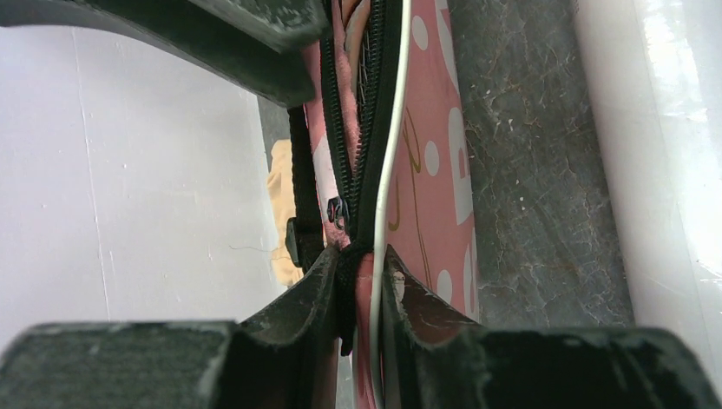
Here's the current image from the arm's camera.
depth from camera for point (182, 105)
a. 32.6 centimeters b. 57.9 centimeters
b
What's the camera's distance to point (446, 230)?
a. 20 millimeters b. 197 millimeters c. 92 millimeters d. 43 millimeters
b
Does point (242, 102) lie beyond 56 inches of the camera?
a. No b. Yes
a
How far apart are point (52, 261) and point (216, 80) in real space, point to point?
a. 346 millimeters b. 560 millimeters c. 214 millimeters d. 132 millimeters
a
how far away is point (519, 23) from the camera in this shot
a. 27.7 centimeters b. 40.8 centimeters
a
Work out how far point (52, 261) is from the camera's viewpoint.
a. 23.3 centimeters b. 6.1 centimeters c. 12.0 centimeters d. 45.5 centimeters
d
